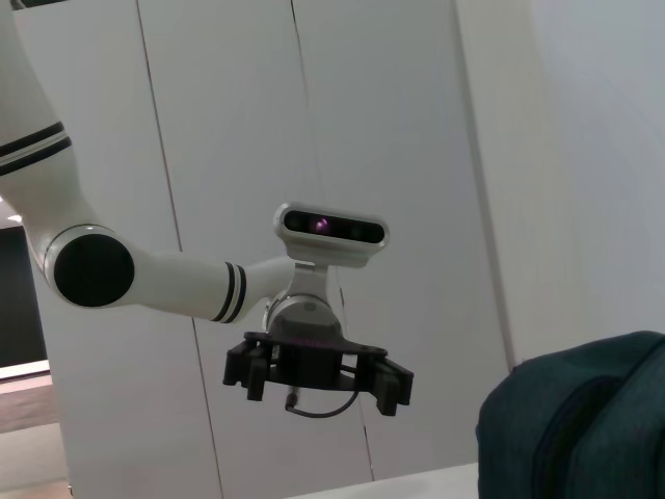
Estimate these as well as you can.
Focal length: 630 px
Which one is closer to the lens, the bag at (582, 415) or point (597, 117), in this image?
bag at (582, 415)

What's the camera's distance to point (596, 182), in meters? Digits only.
0.91

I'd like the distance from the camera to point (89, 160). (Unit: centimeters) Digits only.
155

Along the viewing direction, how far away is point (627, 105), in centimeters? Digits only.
79

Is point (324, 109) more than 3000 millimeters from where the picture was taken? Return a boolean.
False

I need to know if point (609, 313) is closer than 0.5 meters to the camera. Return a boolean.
False

